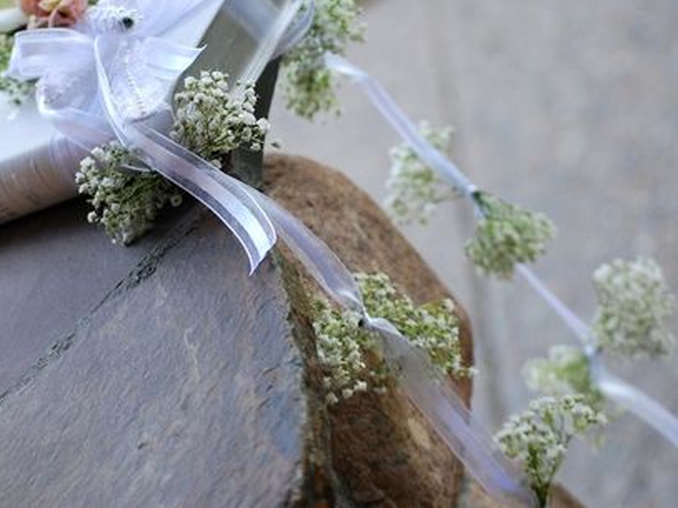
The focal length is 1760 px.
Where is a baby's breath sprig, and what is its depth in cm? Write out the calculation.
Location: (192, 130)
Opposite edges: (89, 220), (252, 89)
Apparent size = √((252 - 89)² + (220 - 89)²) = 209 px
Actual size ≈ 7.7 cm
Depth = focal length × actual size / apparent size = 1760 × 7.7 / 209 = 64.8 cm
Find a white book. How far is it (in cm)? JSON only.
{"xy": [50, 162], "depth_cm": 68.5}
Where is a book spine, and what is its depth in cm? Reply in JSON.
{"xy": [9, 189], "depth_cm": 69.9}
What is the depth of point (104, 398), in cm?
61.8
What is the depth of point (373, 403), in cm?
66.0
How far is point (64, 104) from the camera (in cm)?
67.2
